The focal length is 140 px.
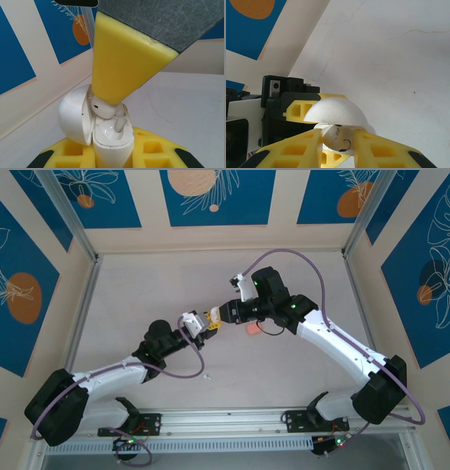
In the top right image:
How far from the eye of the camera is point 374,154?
7.1 centimetres

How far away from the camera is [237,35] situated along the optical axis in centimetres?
52.0

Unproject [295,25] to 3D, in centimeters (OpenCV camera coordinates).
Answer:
(-19.1, -26.3, 63.3)

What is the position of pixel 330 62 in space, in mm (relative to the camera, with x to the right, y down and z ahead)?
(-25, -75, 491)

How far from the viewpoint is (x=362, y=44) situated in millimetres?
424

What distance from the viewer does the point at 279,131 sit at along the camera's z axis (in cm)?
14.1

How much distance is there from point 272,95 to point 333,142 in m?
0.091

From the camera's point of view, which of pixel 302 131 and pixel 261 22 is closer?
pixel 302 131

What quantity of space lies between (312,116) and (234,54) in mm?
610

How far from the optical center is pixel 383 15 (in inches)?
15.88

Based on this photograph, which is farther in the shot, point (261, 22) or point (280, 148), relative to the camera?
point (261, 22)

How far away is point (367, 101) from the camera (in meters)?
0.363

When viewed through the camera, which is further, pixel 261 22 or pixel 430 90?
pixel 261 22

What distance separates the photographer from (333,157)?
108mm

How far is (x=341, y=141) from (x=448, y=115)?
0.260 meters

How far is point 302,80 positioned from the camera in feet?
0.538

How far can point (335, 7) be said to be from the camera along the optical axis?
560mm

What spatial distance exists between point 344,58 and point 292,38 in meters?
0.332

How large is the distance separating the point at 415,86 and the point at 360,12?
1.006ft

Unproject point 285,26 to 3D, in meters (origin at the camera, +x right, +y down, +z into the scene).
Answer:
(-0.230, -0.250, 0.606)

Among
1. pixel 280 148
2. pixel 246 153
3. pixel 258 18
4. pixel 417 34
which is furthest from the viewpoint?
pixel 258 18

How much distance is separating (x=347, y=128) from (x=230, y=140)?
88 mm

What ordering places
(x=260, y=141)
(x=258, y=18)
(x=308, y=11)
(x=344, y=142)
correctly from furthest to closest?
1. (x=308, y=11)
2. (x=258, y=18)
3. (x=260, y=141)
4. (x=344, y=142)
